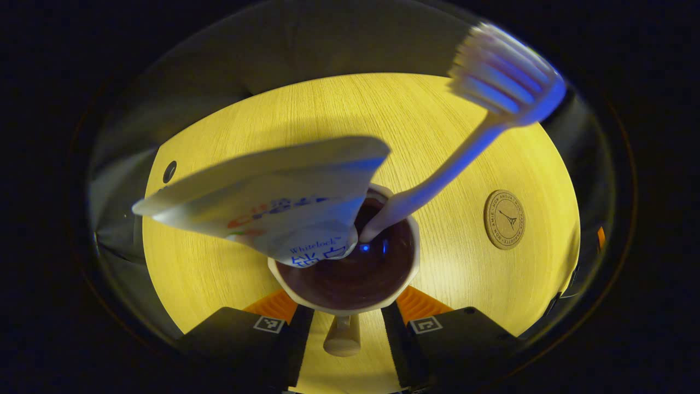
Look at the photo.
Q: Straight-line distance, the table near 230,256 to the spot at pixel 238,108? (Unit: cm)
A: Around 30.6cm, point to point.
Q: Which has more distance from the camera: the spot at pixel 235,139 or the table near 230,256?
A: The spot at pixel 235,139, it's more distant.
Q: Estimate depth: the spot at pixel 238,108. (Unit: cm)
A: About 24.9cm from the camera.
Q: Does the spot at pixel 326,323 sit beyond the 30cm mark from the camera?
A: No.
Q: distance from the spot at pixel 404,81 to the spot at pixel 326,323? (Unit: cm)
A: I get 44.3cm.
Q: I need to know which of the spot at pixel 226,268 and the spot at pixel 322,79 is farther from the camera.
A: The farther one is the spot at pixel 322,79.
